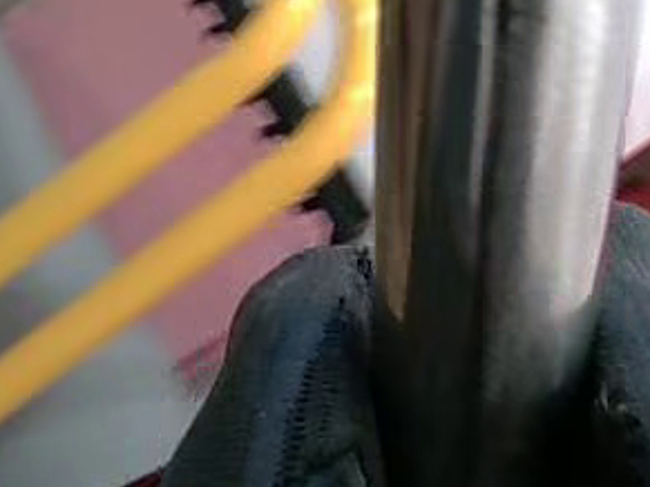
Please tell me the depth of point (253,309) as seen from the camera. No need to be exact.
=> 0.08 metres from the camera.
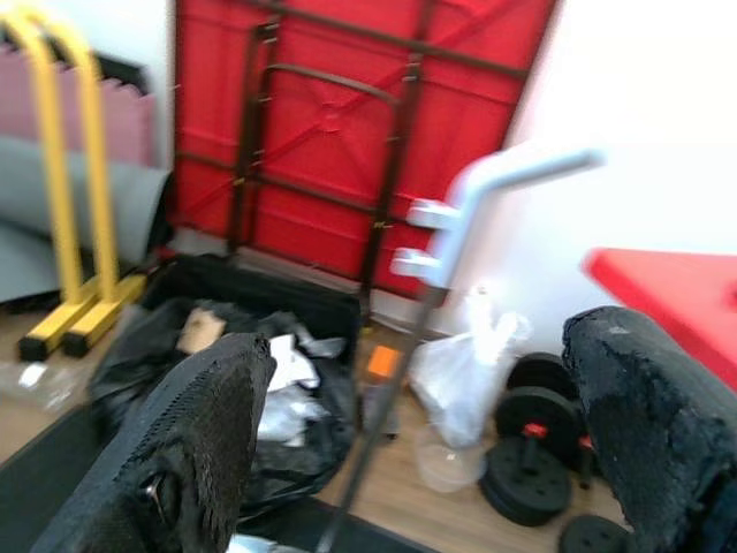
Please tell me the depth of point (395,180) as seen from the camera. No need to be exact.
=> 1.18 metres from the camera.
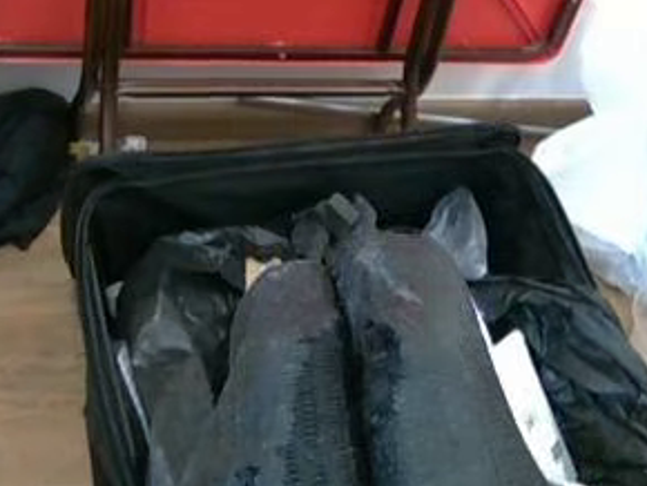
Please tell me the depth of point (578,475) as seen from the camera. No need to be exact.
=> 0.87 metres from the camera.
